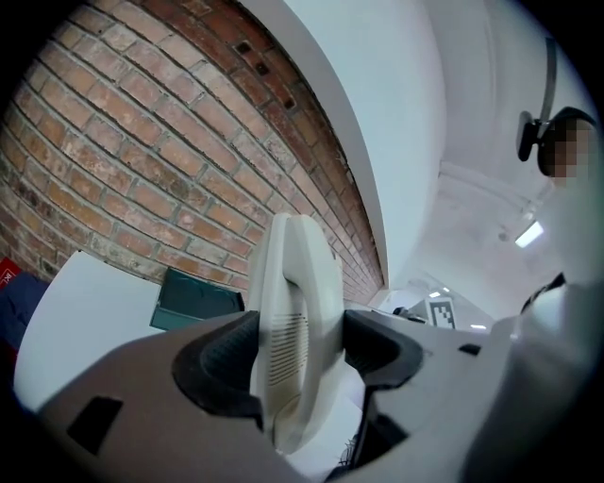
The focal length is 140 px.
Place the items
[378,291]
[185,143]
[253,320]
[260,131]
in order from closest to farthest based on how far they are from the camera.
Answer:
1. [253,320]
2. [185,143]
3. [260,131]
4. [378,291]

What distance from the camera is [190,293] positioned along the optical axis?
305 mm

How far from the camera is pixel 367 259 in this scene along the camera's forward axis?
120.4cm

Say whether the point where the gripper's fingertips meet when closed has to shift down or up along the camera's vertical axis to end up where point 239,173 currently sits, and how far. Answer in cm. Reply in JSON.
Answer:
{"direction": "up", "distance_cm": 23.1}

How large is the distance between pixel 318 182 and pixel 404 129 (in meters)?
0.445

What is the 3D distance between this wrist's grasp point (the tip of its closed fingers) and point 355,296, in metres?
1.709

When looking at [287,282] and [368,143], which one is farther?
[368,143]

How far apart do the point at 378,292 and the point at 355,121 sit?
3013mm

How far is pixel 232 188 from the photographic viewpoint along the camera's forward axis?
33.7cm

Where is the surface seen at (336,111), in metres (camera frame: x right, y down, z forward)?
(0.094, -0.350, 0.298)

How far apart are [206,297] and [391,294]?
3349 mm

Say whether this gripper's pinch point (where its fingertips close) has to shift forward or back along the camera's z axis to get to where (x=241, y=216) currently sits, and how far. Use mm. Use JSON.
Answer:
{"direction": "forward", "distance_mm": 275}

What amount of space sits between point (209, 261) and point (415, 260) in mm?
3159

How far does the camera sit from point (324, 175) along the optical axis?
49.3 centimetres

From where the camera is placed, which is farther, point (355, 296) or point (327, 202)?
point (355, 296)

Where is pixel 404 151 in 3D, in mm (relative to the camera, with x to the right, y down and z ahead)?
(459, -405, 491)

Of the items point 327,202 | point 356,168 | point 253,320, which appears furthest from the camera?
point 327,202

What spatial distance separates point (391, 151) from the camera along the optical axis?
0.429 m

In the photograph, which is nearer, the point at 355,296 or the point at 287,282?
the point at 287,282

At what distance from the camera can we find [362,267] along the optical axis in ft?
4.026

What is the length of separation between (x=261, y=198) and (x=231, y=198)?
87 mm

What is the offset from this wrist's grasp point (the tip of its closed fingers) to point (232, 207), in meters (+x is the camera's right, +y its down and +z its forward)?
(-0.193, -0.148, 0.249)

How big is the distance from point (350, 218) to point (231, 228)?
0.577m

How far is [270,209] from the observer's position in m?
0.432

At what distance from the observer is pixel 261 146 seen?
12.90 inches

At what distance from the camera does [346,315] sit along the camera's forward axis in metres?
0.078

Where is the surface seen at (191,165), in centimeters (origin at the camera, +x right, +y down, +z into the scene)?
(-24.9, -17.4, 25.3)
